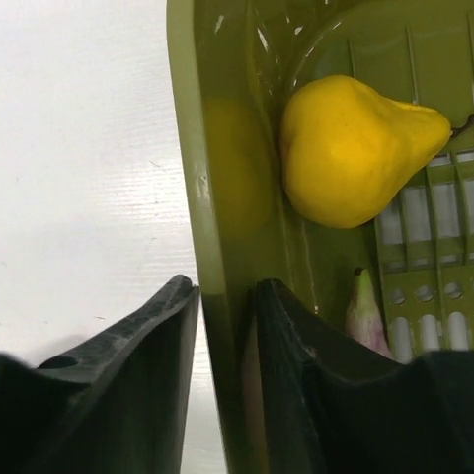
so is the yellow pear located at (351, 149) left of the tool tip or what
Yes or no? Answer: no
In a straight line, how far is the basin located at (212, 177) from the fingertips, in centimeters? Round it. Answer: approx. 4 cm
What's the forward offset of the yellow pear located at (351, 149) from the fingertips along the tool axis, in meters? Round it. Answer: approx. 0.06 m
